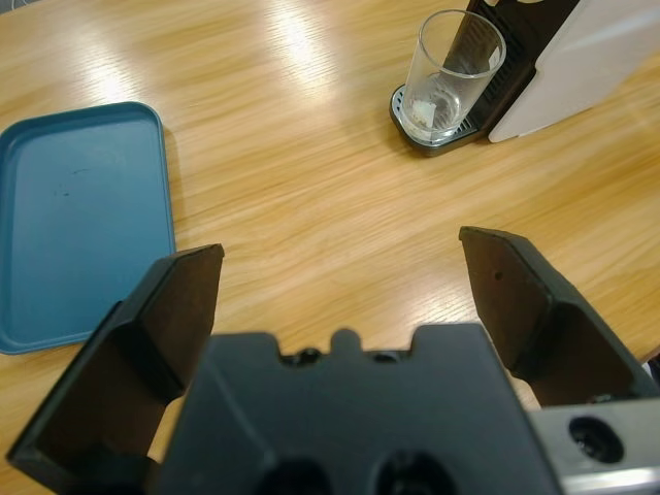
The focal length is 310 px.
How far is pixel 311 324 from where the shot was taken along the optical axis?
0.283 metres

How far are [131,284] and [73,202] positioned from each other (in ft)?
0.347

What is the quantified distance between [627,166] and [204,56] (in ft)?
1.700

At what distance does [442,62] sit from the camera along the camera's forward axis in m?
0.299

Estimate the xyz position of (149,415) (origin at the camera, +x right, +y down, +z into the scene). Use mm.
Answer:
(-50, 39, 81)

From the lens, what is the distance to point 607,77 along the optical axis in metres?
0.310

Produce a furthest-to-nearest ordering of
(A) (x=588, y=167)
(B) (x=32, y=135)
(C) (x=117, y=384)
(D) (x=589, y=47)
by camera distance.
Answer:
(A) (x=588, y=167) → (B) (x=32, y=135) → (D) (x=589, y=47) → (C) (x=117, y=384)

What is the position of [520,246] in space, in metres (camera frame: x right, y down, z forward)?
(0.055, -0.006, 0.091)

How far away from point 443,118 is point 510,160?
116 mm

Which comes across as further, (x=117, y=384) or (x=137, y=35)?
(x=137, y=35)

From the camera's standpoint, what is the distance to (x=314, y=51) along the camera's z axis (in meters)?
0.369

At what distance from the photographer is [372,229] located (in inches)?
12.32

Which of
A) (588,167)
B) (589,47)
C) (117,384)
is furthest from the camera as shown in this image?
(588,167)

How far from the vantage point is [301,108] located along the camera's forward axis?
0.346 m

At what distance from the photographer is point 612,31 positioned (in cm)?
22.9

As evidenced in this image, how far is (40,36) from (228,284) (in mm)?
393

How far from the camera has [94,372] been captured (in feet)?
0.213

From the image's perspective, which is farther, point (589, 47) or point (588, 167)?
point (588, 167)

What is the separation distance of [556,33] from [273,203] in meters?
0.265

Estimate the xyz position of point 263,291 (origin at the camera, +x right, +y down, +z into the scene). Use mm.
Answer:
(-69, 23, 288)

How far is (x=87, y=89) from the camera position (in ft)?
1.085

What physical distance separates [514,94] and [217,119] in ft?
0.977
